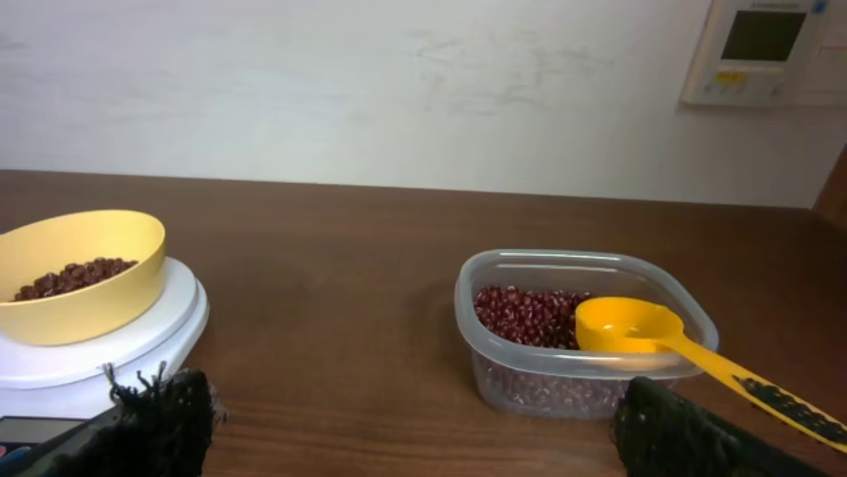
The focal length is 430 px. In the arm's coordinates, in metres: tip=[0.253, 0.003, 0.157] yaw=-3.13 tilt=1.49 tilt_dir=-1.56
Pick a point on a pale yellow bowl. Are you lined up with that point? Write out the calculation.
Pale yellow bowl: at (66, 318)
Going straight down, the gripper lands: below the picture
Gap right in the picture ≈ -0.215 m
Gap up in the picture ≈ 0.137 m
Picture right, in the arm's axes = (cos(yaw), sin(yaw)) = (cos(-3.13), sin(-3.13)) = (-1.000, -0.012)
Picture up, in the arm's axes = (-sin(yaw), cos(yaw)) = (0.012, -1.000)
Move = gap right × picture right + gap up × picture up = -0.215 × (-1.000, -0.012) + 0.137 × (0.012, -1.000) = (0.217, -0.134) m
New position = tip + move = (0.253, 0.003) + (0.217, -0.134) = (0.470, -0.131) m
Length of the move = √(0.217² + (-0.134)²) = 0.255 m
Lined up (within 0.02 m)? 0.255 ≥ 0.02, so no
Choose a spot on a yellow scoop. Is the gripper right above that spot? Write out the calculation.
Yellow scoop: at (649, 326)
Going straight down, the gripper lands: below the picture
Gap right in the picture ≈ 0.157 m
Gap up in the picture ≈ 0.160 m
Picture right, in the arm's axes = (cos(yaw), sin(yaw)) = (cos(-3.13), sin(-3.13)) = (-1.000, -0.012)
Picture up, in the arm's axes = (-sin(yaw), cos(yaw)) = (0.012, -1.000)
Move = gap right × picture right + gap up × picture up = 0.157 × (-1.000, -0.012) + 0.160 × (0.012, -1.000) = (-0.155, -0.162) m
New position = tip + move = (0.253, 0.003) + (-0.155, -0.162) = (0.098, -0.159) m
Length of the move = √((-0.155)² + (-0.162)²) = 0.224 m
Lined up (within 0.02 m)? 0.224 ≥ 0.02, so no
